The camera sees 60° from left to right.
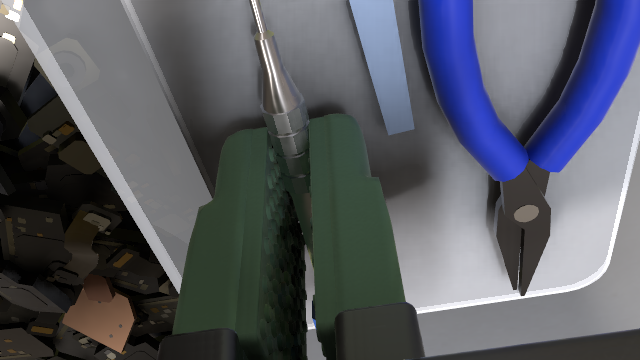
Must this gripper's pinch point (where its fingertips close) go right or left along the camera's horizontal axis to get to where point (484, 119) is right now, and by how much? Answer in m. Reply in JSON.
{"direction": "right", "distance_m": 0.038}

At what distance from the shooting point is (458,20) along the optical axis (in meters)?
0.10

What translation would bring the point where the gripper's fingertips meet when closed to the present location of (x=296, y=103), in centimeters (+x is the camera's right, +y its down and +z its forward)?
(-0.1, -1.7, -1.9)

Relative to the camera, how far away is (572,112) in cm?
11.8

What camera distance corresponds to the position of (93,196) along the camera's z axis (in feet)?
0.44

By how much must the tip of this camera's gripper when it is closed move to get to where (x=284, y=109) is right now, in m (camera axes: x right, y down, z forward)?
(-0.004, -0.015, -0.020)

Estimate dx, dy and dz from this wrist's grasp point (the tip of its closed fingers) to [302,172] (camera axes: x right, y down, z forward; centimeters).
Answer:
(-0.1, -0.3, -1.1)

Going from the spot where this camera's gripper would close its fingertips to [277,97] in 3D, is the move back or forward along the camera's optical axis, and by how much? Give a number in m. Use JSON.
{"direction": "back", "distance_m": 0.022}

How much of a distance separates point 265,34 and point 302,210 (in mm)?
43

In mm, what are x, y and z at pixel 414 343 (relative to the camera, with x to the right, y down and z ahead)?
(12, 21, 73)

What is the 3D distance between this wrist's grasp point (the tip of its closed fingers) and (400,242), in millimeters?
41

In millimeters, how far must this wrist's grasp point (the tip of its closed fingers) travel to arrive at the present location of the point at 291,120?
23

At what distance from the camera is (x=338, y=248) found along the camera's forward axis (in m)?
0.09

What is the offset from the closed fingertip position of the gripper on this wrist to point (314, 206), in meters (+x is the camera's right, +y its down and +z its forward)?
(0.002, 0.003, -0.033)

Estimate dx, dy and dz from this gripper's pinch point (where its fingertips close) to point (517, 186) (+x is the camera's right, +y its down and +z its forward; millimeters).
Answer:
(50, 0, 1)

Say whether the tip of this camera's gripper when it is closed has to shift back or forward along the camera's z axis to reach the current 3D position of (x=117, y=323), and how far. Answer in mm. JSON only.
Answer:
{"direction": "forward", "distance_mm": 31}

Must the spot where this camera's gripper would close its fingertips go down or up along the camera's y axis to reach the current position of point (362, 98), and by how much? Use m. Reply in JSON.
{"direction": "up", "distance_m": 0.020}

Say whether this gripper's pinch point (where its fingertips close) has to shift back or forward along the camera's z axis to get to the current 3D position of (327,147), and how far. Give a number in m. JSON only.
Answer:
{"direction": "back", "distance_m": 0.023}
